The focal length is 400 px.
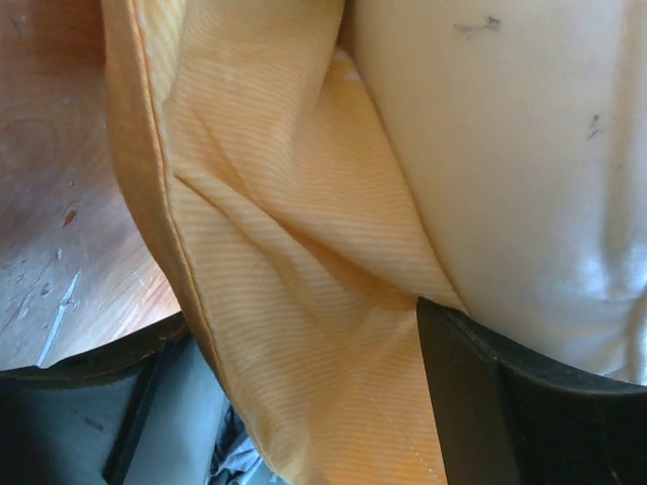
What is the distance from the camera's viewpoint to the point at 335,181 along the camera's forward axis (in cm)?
10.0

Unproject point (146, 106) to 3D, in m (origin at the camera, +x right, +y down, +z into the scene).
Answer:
(-0.034, -0.026, 0.072)

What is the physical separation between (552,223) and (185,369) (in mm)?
97

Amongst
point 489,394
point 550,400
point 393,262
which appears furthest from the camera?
point 393,262

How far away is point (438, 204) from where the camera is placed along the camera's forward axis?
102 millimetres

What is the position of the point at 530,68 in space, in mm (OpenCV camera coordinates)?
(45, -40, 87)

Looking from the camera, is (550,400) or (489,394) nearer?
(550,400)

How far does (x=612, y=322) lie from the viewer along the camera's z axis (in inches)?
4.25

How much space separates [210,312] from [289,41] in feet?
0.219

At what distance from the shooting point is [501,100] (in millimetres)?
89

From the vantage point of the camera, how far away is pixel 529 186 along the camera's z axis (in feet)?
0.312

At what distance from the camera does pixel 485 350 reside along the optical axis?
3.49 inches

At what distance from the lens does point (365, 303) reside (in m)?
0.113

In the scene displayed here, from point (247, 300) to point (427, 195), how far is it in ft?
0.174

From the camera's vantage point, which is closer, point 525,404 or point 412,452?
point 525,404

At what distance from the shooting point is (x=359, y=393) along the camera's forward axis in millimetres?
120

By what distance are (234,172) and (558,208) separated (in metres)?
0.079
